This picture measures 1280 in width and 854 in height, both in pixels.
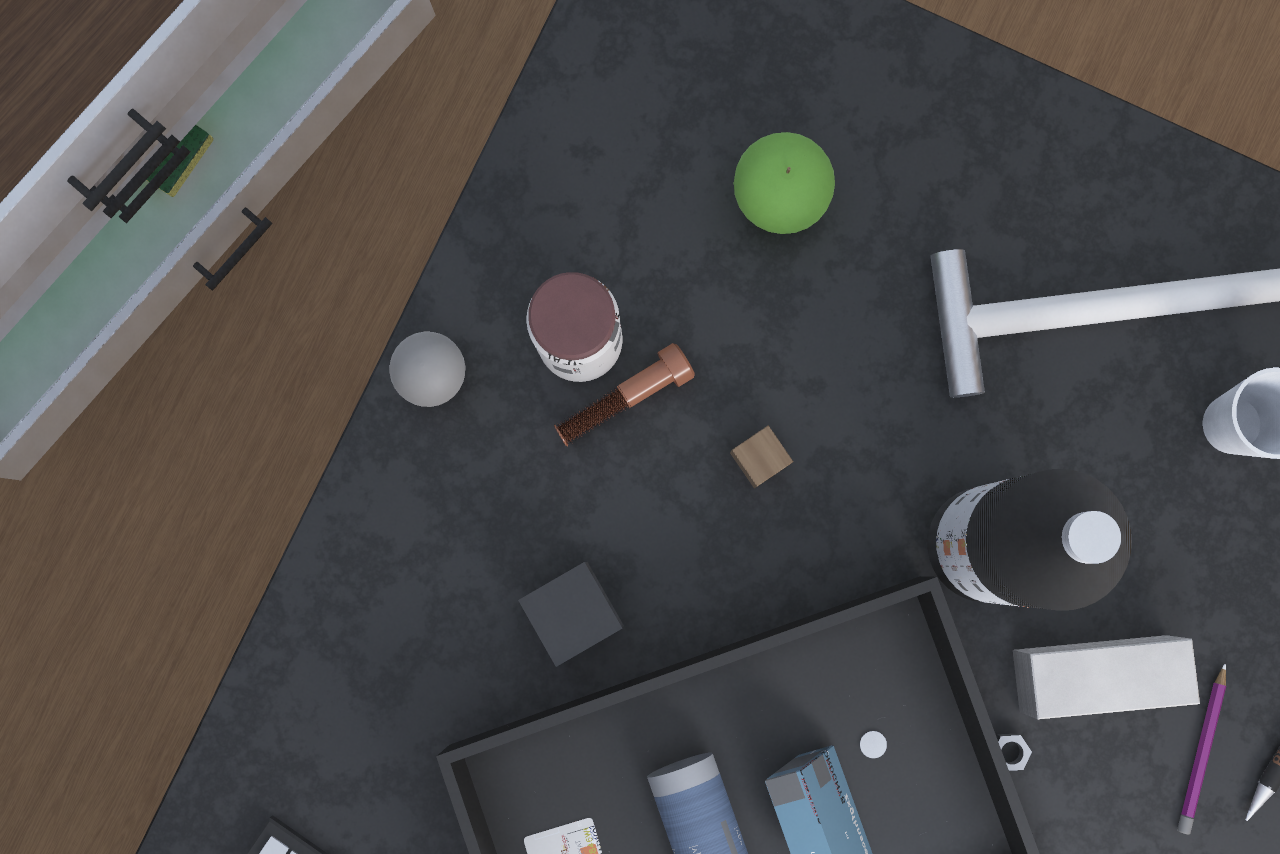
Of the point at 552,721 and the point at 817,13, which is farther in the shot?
the point at 817,13

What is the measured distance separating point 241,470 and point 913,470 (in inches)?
41.28

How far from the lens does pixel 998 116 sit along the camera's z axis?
4.158 feet

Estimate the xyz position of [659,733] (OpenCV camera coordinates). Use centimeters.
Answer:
(1.5, 23.2, 122.6)

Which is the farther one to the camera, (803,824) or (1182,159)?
(1182,159)

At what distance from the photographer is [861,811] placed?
1220mm

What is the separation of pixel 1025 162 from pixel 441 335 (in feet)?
1.548

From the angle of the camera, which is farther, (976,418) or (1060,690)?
(976,418)

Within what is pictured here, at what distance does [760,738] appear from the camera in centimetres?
122.5

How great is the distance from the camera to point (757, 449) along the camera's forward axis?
3.982 ft

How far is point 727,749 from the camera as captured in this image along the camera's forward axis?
4.018 feet

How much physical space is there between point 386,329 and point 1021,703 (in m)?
1.067

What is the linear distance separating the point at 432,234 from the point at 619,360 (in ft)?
2.783

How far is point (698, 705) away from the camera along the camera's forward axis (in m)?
1.228

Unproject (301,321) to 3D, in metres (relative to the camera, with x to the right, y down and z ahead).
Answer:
(-0.424, -0.132, 2.035)

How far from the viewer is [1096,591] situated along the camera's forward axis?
3.249 ft

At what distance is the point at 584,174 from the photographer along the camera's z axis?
4.156 feet

